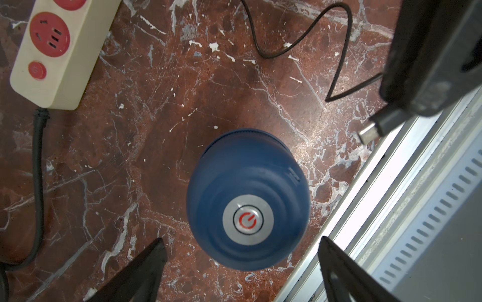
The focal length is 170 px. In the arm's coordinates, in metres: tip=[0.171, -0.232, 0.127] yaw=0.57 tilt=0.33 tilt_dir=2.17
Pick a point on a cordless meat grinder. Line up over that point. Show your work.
Cordless meat grinder: pixel (247, 198)
Where the gripper would land: (239, 241)
Error right in the image ~ 0.005 m
Error up in the image ~ 0.026 m
Image right, in the arm's axes = (cos(yaw), sin(yaw)) = (cos(0.57), sin(0.57)) = (0.842, 0.540)
Image up, in the arm's axes = (-sin(yaw), cos(yaw)) = (-0.540, 0.842)
Move = error right * image right + error up * image up = 0.005 * (0.842, 0.540) + 0.026 * (-0.540, 0.842) = (-0.010, 0.025) m
New position = tip + move = (0.171, -0.232) + (-0.010, 0.025) = (0.161, -0.207) m
Distance to move = sqrt((-0.010)**2 + 0.025**2) = 0.027 m
Already lined up (within 0.02 m)? 0.027 >= 0.02, so no
